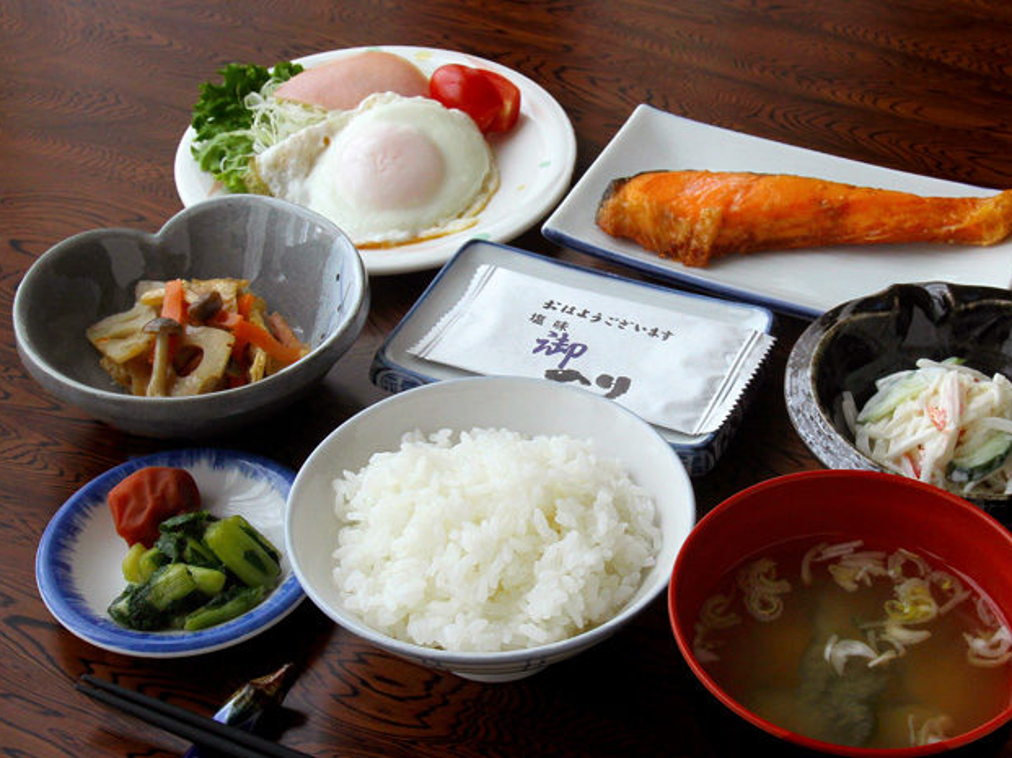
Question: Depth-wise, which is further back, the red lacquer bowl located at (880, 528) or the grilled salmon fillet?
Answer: grilled salmon fillet

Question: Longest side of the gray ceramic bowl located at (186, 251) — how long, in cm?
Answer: 12.8

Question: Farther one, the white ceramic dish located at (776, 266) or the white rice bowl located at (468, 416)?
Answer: white ceramic dish

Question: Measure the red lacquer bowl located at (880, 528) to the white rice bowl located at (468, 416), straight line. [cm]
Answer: 14.3

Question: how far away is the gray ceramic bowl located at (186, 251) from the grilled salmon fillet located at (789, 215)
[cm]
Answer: 23.0

